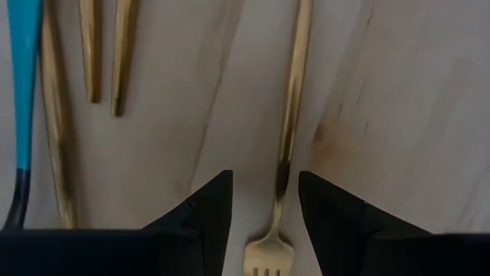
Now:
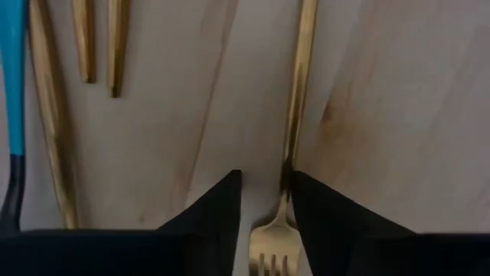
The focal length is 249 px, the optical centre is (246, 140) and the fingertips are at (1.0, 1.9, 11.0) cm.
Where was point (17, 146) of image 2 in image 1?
[23, 161]
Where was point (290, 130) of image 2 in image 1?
[284, 141]
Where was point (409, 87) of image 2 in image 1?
[397, 109]
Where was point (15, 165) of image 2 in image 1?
[21, 179]
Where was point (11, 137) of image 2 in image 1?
[18, 154]
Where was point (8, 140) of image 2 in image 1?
[15, 156]
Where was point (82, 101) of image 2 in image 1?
[86, 119]
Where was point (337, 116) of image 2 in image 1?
[328, 136]
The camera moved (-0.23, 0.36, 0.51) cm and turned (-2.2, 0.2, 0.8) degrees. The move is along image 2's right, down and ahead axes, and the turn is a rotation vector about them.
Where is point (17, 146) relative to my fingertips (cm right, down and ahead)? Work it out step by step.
Same point in image 1: (23, 161)
Lens distortion: small
With the camera's turn undone = (23, 161) rotated by (2.2, -0.2, -0.8) degrees = (22, 155)
Shift in y = 155 - 146 = 9 px, too small to triangulate
Estimated depth ≈ 9.6 cm
Right of the camera ≈ -9.0 cm
Down from the camera ≈ 0.3 cm
From the fingertips = (right, down, depth) - fingertips = (-9.0, 0.3, 9.6) - (1.0, 1.9, 11.0) = (-10.0, -1.6, -1.4) cm
Between the fingers? no
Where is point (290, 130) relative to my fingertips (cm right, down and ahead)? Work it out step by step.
Same point in image 1: (284, 141)
Lens distortion: small
With the camera's turn undone = (284, 141) rotated by (2.2, -0.2, -0.8) degrees = (283, 131)
Shift in x = 283 - 290 = -7 px, too small to triangulate
Estimated depth ≈ 10.3 cm
Right of the camera = (x - centre x) * depth / focal length = (290 - 246) * 10.3 / 249 = 1.8 cm
Down from the camera = (y - centre y) * depth / focal length = (130 - 140) * 10.3 / 249 = -0.4 cm
From the fingertips = (right, down, depth) - fingertips = (1.8, -0.4, 10.3) - (1.0, 1.9, 11.0) = (0.8, -2.3, -0.7) cm
Between the fingers? no
